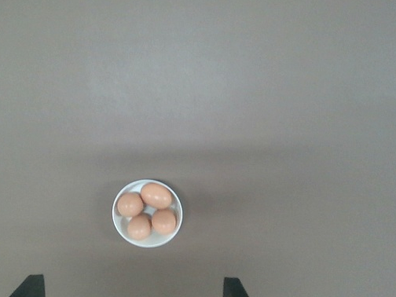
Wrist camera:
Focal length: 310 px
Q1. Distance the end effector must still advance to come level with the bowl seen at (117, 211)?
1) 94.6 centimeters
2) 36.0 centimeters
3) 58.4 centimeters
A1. 2

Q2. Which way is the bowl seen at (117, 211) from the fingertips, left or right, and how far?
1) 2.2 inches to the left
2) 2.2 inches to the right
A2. 1

